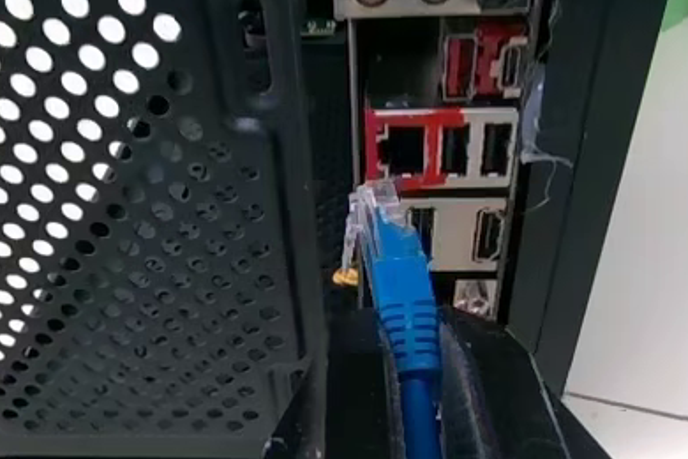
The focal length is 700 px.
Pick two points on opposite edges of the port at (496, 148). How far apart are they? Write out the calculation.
Physical size ≈ 1.2 cm
Opposite edges: (494, 176), (499, 123)
Size in pixels = √((499 − 494)² + (176 − 123)²) = 53 px
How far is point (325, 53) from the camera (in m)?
0.14
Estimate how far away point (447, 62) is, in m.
0.13
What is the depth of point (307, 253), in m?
0.16
